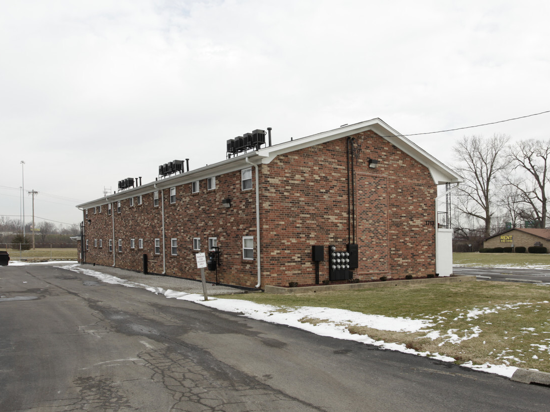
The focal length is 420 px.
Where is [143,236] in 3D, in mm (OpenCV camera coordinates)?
(-8003, 1888, 25783)

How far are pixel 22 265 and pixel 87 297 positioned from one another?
80.5 ft

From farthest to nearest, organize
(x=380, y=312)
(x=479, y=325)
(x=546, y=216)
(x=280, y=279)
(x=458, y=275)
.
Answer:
1. (x=546, y=216)
2. (x=458, y=275)
3. (x=280, y=279)
4. (x=380, y=312)
5. (x=479, y=325)

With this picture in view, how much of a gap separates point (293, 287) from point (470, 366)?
30.1 ft

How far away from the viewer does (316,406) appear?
4.80m

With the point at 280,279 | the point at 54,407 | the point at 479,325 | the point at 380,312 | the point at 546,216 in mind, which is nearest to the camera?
the point at 54,407

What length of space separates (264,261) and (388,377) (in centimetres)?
957

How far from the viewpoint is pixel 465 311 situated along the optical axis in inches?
388

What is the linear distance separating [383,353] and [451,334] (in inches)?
64.7

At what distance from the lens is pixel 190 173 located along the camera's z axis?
1943cm

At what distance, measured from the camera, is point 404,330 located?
329 inches

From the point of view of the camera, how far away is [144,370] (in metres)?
6.14

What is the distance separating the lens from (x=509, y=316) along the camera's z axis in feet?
29.6

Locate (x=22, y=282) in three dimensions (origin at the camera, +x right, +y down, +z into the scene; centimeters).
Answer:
(-1187, 361, 1987)

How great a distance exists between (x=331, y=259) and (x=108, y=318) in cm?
881

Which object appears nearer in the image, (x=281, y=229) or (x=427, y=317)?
(x=427, y=317)

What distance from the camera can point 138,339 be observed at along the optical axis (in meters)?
8.11

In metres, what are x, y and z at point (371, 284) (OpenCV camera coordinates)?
(3.87, 3.15, 16.91)

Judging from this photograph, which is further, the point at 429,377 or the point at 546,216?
the point at 546,216

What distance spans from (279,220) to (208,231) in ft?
15.2

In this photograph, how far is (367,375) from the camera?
5.88m

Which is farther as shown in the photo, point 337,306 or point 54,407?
point 337,306

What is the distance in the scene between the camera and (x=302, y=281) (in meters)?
15.8
